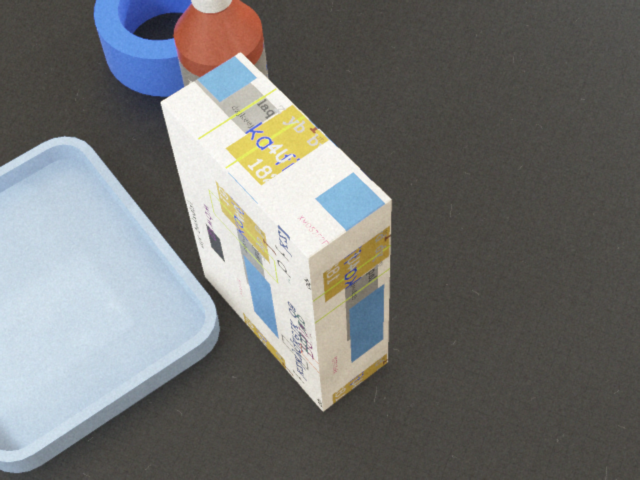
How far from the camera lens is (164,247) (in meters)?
0.861

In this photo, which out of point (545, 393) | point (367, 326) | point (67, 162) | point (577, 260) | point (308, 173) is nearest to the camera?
point (308, 173)

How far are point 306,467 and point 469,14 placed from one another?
438mm

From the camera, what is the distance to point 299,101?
0.957 meters

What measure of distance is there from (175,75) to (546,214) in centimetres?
32.4

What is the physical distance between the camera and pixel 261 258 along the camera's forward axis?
70.7 centimetres

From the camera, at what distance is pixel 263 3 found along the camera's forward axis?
1018 mm

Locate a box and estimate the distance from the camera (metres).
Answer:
(285, 227), 0.637 metres

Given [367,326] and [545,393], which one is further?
[545,393]

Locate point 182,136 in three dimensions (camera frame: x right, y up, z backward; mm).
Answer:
(-84, 63, -694)

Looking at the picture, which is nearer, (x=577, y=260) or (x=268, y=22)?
(x=577, y=260)

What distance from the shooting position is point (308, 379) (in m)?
0.788

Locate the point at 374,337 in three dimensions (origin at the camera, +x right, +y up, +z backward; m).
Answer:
(0.037, -0.066, -0.775)

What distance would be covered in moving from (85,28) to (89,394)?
358 mm

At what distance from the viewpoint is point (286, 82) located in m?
0.969

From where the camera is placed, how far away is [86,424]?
0.795 meters

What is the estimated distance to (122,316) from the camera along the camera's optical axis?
2.797 ft

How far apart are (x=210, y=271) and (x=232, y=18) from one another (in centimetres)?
18.6
